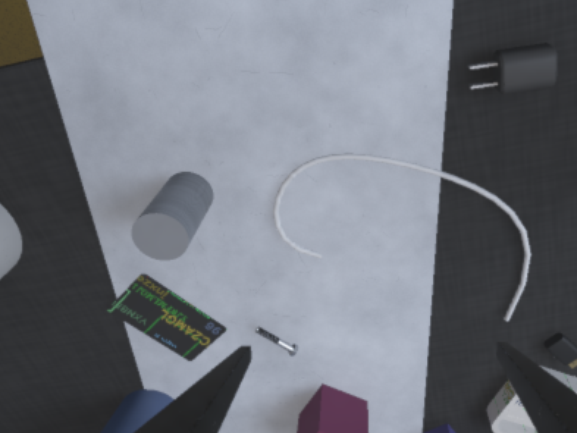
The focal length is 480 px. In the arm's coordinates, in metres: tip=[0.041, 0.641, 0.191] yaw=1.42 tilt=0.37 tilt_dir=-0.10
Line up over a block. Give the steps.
Block: pixel (332, 430)
Spot straight below the gripper: (363, 135)
Gap right in the picture ≈ -0.030 m
Gap up in the picture ≈ -0.249 m
Picture right, in the arm's axes = (cos(yaw), sin(yaw)) = (cos(1.42), sin(1.42)) = (0.150, 0.989)
Picture up, in the arm's axes = (-sin(yaw), cos(yaw)) = (-0.989, 0.150)
Move = gap right × picture right + gap up × picture up = -0.030 × (0.150, 0.989) + (-0.249) × (-0.989, 0.150) = (0.242, -0.067) m
Goal = tip + move = (0.041, 0.641) + (0.242, -0.067) = (0.283, 0.574) m
Length of the move = √(0.242² + (-0.067)²) = 0.251 m
Already lined up (within 0.02 m)? 0.251 ≥ 0.02, so no
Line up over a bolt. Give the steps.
Bolt: pixel (278, 341)
Spot straight below the gripper: (363, 135)
Gap right in the picture ≈ -0.075 m
Gap up in the picture ≈ -0.183 m
Picture right, in the arm's axes = (cos(yaw), sin(yaw)) = (cos(1.42), sin(1.42)) = (0.150, 0.989)
Picture up, in the arm's axes = (-sin(yaw), cos(yaw)) = (-0.989, 0.150)
Move = gap right × picture right + gap up × picture up = -0.075 × (0.150, 0.989) + (-0.183) × (-0.989, 0.150) = (0.170, -0.102) m
Goal = tip + move = (0.041, 0.641) + (0.170, -0.102) = (0.211, 0.539) m
Length of the move = √(0.170² + (-0.102)²) = 0.198 m
Already lined up (within 0.02 m)? 0.198 ≥ 0.02, so no
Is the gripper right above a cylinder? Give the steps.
Cylinder: pixel (172, 216)
Spot straight below the gripper: (363, 135)
Gap right in the picture ≈ -0.118 m
Gap up in the picture ≈ -0.028 m
Picture right, in the arm's axes = (cos(yaw), sin(yaw)) = (cos(1.42), sin(1.42)) = (0.150, 0.989)
Picture up, in the arm's axes = (-sin(yaw), cos(yaw)) = (-0.989, 0.150)
Move = gap right × picture right + gap up × picture up = -0.118 × (0.150, 0.989) + (-0.028) × (-0.989, 0.150) = (0.010, -0.121) m
Goal = tip + move = (0.041, 0.641) + (0.010, -0.121) = (0.051, 0.520) m
Length of the move = √(0.010² + (-0.121)²) = 0.121 m
Lined up (within 0.02 m)? 0.121 ≥ 0.02, so no
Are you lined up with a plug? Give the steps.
Plug: pixel (521, 69)
Spot straight below the gripper: (363, 135)
Gap right in the picture ≈ 0.099 m
Gap up in the picture ≈ 0.049 m
Picture right, in the arm's axes = (cos(yaw), sin(yaw)) = (cos(1.42), sin(1.42)) = (0.150, 0.989)
Picture up, in the arm's axes = (-sin(yaw), cos(yaw)) = (-0.989, 0.150)
Move = gap right × picture right + gap up × picture up = 0.099 × (0.150, 0.989) + 0.049 × (-0.989, 0.150) = (-0.034, 0.105) m
Goal = tip + move = (0.041, 0.641) + (-0.034, 0.105) = (0.007, 0.746) m
Length of the move = √((-0.034)² + 0.105²) = 0.110 m
Lined up (within 0.02 m)? 0.110 ≥ 0.02, so no
